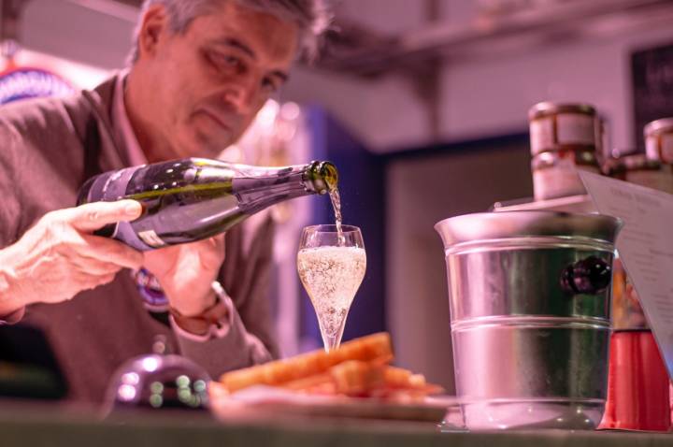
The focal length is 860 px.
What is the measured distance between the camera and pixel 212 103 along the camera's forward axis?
1456mm

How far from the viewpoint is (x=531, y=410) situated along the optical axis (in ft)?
2.80

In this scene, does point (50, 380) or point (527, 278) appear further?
point (527, 278)

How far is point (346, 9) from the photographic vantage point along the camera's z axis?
539cm

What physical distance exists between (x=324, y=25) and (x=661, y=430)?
1.02 m

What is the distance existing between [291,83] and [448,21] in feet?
3.16

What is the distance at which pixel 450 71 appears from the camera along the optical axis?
516 cm

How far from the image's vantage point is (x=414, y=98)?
5.30 metres

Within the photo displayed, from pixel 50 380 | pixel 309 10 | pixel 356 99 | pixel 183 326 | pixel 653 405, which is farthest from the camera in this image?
pixel 356 99

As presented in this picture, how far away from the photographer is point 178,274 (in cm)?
115

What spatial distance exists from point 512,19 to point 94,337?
3.44 m

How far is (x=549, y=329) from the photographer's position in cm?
87

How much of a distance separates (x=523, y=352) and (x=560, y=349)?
0.13 ft

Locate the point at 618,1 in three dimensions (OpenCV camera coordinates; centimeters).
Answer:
(133, -105, 406)

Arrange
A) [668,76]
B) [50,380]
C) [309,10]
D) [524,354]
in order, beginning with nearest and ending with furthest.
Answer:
[50,380] → [524,354] → [309,10] → [668,76]

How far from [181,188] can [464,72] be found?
4242mm

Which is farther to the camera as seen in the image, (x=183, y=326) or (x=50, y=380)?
(x=183, y=326)

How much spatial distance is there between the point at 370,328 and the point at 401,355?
323mm

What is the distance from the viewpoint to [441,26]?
15.4 ft

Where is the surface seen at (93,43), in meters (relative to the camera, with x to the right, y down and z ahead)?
(-1.09, -0.80, 3.85)

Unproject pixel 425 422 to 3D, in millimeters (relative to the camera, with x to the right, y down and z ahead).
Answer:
(61, 136, 587)

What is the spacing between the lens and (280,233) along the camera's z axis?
4.50 metres

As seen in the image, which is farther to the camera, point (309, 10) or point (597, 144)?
point (309, 10)
